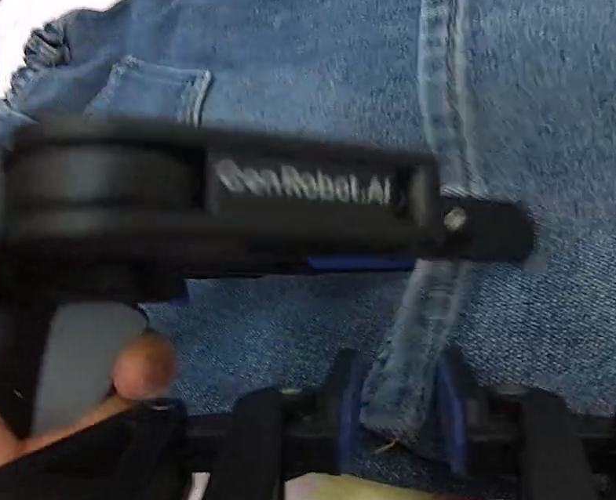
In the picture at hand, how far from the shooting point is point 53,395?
0.13 metres

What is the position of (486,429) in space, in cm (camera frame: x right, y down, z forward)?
(2.8, 2.9, 8.8)

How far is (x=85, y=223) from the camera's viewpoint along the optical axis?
0.284ft

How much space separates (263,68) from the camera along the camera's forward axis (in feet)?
1.00

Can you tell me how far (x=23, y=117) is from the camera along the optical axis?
0.41 m

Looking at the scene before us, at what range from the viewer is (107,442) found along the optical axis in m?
0.08

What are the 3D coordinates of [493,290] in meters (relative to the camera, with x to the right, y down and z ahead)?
(0.047, 0.010, 0.142)

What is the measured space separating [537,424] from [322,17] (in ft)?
0.86

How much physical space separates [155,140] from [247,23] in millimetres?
278

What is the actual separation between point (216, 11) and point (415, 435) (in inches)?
12.65

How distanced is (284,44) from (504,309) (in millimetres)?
216

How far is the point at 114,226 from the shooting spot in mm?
88

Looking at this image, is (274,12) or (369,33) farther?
(274,12)

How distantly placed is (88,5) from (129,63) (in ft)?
0.86

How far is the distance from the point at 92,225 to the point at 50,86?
0.39 meters

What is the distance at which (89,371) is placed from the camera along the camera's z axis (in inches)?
5.17

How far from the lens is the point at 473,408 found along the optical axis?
0.09m

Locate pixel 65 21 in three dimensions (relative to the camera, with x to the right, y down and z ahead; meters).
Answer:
(-0.214, -0.189, 0.443)

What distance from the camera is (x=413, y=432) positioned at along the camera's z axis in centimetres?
14.0
